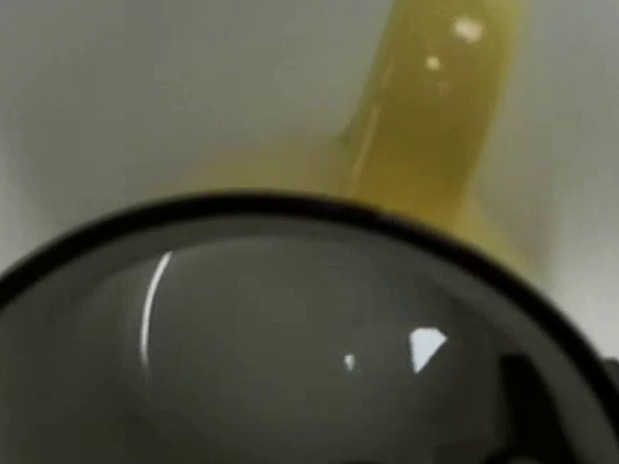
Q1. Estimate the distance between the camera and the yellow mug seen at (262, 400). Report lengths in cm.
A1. ~19.4 cm.

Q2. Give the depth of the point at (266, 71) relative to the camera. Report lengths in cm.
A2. ~18.0 cm.

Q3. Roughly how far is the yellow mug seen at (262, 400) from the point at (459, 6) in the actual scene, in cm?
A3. ~8.0 cm.

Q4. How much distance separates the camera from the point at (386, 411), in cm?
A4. ~19.1 cm.

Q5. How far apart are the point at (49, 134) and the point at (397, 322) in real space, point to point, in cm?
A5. ~7.1 cm.

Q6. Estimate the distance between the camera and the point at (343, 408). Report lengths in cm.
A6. ~19.3 cm.

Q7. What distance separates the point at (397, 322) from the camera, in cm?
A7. ~18.7 cm.

